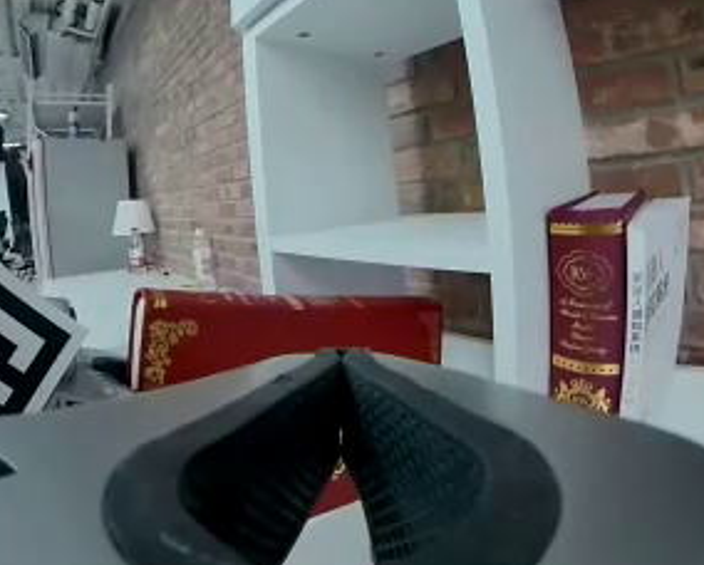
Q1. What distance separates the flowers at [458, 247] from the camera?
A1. no flowers in this image

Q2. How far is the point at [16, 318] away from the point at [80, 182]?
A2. 2237mm

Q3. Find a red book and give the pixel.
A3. [261, 333]

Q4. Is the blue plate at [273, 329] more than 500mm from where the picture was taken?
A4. no blue plate in this image

